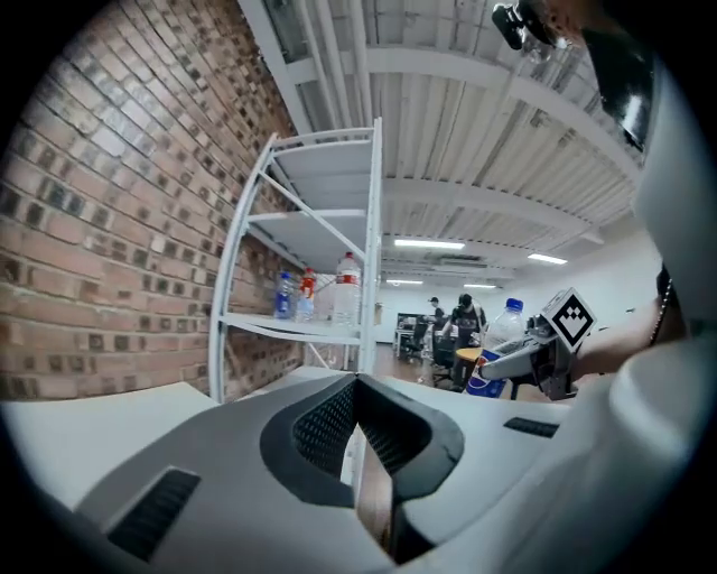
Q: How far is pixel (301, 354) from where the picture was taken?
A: It's roughly 4.5 feet from the lens.
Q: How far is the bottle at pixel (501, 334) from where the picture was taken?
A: It's roughly 0.7 feet from the lens.
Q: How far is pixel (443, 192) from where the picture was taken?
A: It's roughly 6.4 feet from the lens.
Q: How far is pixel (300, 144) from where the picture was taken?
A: It's roughly 3.5 feet from the lens.
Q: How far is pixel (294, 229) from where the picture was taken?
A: It's roughly 2.3 feet from the lens.
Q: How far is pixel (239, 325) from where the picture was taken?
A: It's roughly 1.7 feet from the lens.
